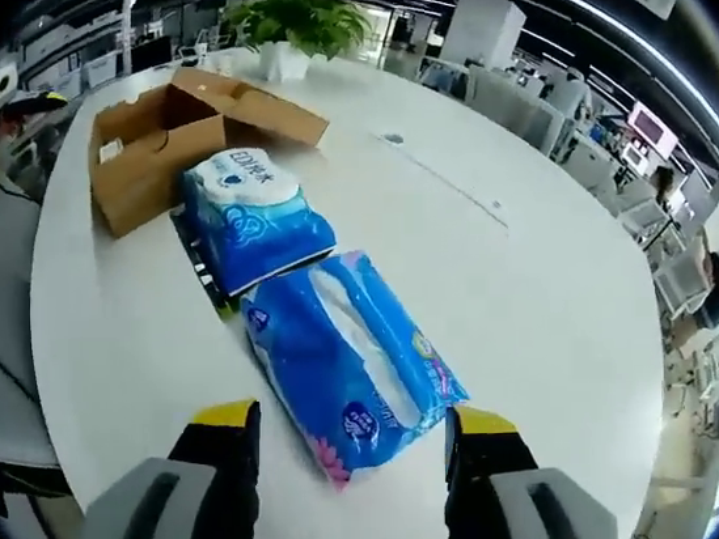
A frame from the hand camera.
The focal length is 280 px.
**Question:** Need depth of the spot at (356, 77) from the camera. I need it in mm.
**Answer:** 771 millimetres

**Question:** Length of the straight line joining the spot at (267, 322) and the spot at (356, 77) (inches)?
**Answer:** 36.2 inches

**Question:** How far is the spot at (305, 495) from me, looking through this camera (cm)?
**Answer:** 12.8 centimetres

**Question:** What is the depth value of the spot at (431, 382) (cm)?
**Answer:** 13.0 centimetres

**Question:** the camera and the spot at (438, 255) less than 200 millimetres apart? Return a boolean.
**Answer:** false

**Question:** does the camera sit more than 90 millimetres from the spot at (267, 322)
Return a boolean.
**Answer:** true

